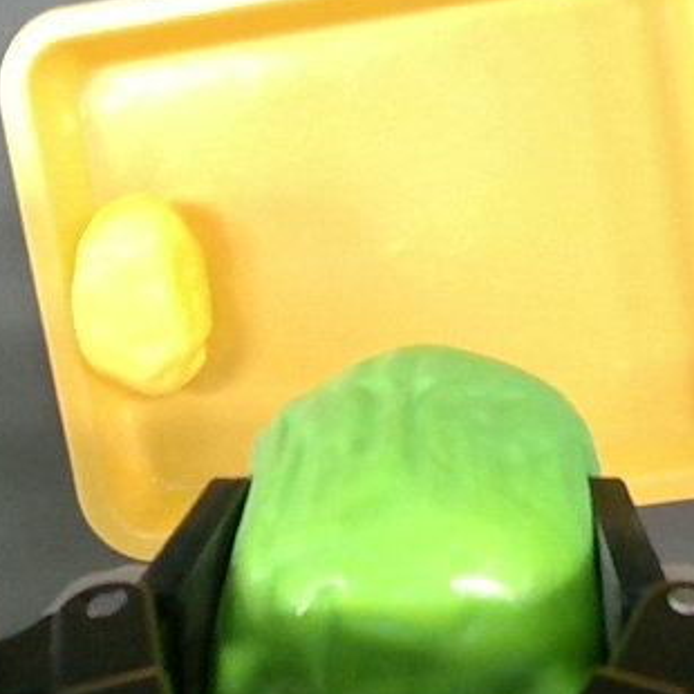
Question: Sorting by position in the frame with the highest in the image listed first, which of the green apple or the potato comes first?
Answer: The potato.

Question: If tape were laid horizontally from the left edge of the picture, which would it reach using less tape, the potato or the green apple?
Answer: The potato.

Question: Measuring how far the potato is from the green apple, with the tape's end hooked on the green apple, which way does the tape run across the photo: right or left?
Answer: Left.

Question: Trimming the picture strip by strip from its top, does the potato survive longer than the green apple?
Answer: No.

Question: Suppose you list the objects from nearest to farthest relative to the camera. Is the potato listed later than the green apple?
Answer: Yes.

